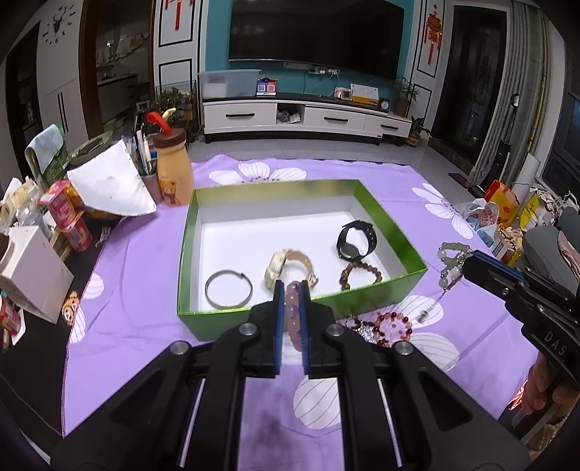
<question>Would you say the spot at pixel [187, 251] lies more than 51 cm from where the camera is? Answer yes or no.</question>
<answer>no</answer>
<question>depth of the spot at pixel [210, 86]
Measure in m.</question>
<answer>Approximately 1.398 m.</answer>
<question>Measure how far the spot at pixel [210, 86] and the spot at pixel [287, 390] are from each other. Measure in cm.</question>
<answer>Just about 187.4 cm.</answer>
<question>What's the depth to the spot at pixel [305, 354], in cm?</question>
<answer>That's 7.2 cm.</answer>
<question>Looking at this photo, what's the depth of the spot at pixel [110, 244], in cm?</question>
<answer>Looks like 29.7 cm.</answer>
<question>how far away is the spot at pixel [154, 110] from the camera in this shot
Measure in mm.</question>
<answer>Depth: 1397 mm.</answer>
